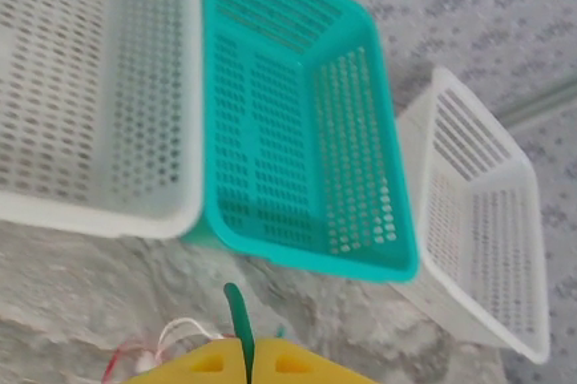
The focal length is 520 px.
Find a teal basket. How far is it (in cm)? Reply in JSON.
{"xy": [306, 193], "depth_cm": 61.4}
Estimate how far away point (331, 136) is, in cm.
63.5
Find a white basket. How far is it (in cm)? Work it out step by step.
Position in the image: (480, 283)
Edges: (471, 92), (471, 340)
Apparent size = 340 - 92 = 248 px
Actual size ≈ 35.4 cm
Depth = focal length * actual size / apparent size = 520 * 35.4 / 248 = 74.2 cm
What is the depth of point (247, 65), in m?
0.630
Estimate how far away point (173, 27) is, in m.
0.453
